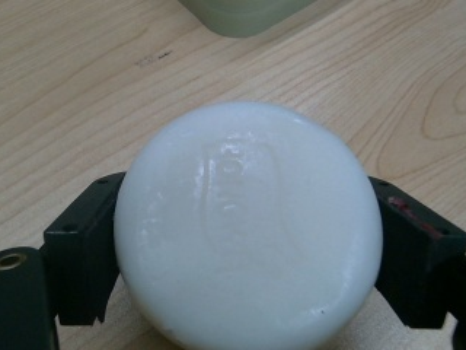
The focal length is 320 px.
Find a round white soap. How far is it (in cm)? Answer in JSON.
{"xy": [248, 231], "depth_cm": 6.8}
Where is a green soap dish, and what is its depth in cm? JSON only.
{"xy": [238, 18], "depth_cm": 14.7}
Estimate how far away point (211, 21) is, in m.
0.156
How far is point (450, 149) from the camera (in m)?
0.129
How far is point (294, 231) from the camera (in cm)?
6.8
